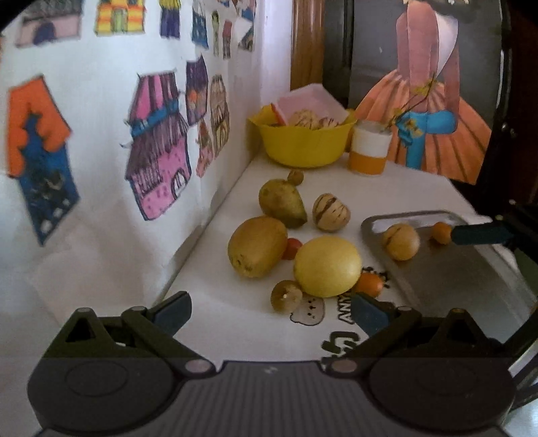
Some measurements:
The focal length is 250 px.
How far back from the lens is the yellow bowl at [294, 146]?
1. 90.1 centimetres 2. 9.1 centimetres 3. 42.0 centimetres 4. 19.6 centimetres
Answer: 3
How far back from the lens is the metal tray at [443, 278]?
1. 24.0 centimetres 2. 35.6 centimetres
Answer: 1
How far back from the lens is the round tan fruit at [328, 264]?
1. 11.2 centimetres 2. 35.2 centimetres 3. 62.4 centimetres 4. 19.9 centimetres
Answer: 4
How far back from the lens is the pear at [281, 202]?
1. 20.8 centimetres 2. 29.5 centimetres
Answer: 2
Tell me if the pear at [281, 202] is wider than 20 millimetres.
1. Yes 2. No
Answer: 1
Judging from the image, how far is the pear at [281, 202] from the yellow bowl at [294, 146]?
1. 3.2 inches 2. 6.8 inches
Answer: 2
